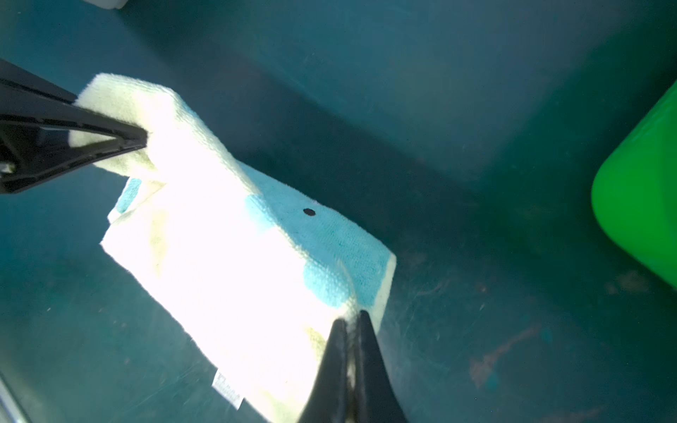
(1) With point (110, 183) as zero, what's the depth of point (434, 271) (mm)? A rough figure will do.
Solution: -74
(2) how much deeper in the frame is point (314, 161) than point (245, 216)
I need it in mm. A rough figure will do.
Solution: 82
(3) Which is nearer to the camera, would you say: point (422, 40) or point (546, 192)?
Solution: point (546, 192)
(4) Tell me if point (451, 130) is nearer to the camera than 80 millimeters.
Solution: no
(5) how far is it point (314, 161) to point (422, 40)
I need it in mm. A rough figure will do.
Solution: 123
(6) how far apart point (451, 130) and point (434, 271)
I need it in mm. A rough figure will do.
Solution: 98
